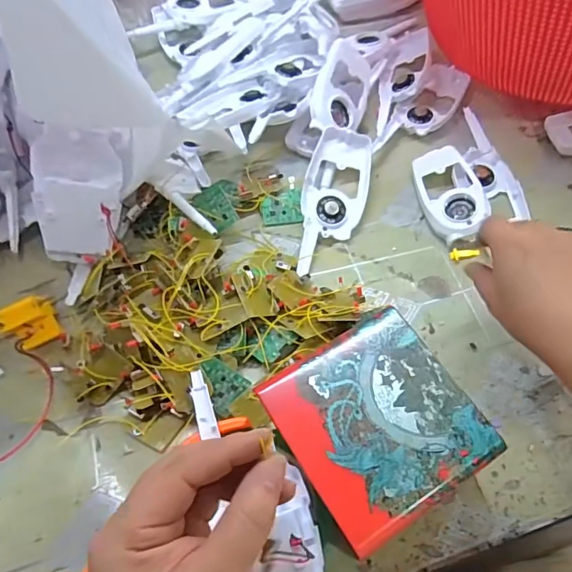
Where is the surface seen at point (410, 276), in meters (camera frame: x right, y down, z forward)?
(0.116, -0.008, 0.438)

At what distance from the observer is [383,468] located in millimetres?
265

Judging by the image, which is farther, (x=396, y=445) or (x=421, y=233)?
(x=421, y=233)

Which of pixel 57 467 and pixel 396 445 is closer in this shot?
pixel 396 445

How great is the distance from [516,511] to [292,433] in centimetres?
18.4

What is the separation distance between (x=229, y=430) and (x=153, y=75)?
0.48 meters

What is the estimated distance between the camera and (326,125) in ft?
1.62

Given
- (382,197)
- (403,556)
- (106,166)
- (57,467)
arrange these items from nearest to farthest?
(403,556), (57,467), (106,166), (382,197)

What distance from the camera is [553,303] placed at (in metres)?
0.28

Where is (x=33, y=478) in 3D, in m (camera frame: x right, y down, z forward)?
(-0.186, 0.147, 0.383)

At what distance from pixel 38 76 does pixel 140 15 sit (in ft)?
1.35

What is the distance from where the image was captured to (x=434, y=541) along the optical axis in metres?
0.32

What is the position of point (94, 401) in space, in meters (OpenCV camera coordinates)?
(-0.150, 0.094, 0.407)

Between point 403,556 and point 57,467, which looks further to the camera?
point 57,467

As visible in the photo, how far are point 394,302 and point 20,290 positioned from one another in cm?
33.2

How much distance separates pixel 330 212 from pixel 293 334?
132 millimetres

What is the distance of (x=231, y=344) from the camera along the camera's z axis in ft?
1.33

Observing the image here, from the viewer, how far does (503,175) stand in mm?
476

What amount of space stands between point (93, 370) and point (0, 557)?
0.470 feet

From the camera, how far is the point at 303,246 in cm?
45.7

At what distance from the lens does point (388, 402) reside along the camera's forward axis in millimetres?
284

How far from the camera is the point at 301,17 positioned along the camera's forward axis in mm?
552

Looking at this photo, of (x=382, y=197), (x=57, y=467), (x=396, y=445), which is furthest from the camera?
(x=382, y=197)
